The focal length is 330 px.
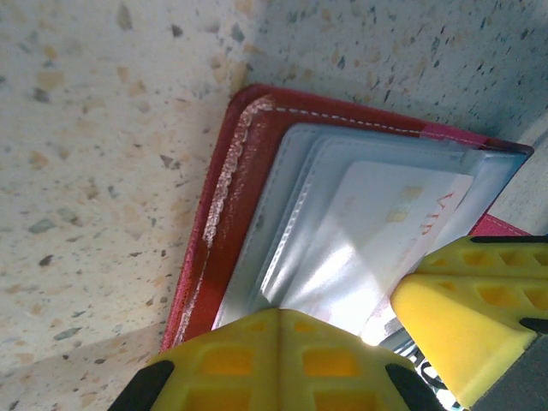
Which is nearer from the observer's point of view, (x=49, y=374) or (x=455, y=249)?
(x=49, y=374)

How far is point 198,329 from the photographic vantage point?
8.0 centimetres

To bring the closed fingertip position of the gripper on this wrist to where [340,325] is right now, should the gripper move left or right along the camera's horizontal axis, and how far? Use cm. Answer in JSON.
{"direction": "right", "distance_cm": 2.3}

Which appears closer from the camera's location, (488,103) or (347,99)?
(347,99)

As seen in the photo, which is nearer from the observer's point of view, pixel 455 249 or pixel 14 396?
pixel 14 396

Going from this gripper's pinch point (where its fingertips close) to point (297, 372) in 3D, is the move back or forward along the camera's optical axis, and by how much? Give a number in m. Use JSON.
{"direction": "back", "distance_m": 0.033}

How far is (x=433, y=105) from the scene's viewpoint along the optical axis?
0.100 metres

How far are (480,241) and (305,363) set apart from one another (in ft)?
0.328

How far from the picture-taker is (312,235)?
80 mm

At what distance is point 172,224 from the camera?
6.6cm

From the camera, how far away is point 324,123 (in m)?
0.066

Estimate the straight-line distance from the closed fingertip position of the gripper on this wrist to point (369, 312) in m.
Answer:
0.048

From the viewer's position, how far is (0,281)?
0.052 meters

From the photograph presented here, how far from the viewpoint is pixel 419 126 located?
8.3 centimetres

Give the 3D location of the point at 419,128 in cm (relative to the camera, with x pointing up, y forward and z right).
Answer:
(1.9, 8.3, 3.6)

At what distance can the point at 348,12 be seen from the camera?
6.3 centimetres

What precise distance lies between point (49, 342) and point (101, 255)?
22mm

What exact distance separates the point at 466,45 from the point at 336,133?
0.191 ft

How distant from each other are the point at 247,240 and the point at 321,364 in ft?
0.102

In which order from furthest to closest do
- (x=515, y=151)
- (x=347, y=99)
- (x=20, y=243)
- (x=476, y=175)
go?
(x=515, y=151)
(x=476, y=175)
(x=347, y=99)
(x=20, y=243)

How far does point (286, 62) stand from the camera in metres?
0.061

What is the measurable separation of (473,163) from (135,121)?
0.329 ft

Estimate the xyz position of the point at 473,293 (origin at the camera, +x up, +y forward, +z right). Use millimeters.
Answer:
(-28, 105, 63)

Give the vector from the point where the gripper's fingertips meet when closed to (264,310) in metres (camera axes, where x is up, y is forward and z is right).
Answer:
(0.007, -0.006, -0.004)

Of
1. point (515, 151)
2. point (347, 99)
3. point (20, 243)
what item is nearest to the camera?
point (20, 243)

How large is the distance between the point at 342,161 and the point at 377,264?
4.7 cm

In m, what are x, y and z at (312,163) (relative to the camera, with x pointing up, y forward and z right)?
(0.008, 0.066, 0.008)
